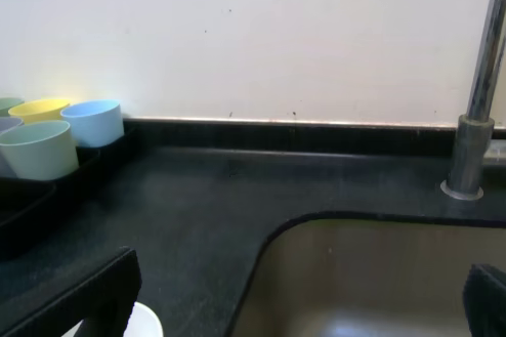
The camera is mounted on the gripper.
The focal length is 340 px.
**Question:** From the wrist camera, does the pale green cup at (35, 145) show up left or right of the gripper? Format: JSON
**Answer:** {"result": "left"}

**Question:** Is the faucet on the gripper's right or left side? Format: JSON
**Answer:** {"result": "right"}

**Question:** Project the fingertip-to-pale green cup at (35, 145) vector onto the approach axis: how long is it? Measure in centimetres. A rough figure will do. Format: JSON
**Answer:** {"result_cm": 26}

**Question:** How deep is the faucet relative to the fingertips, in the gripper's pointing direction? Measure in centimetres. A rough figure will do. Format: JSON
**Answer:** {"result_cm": 27}

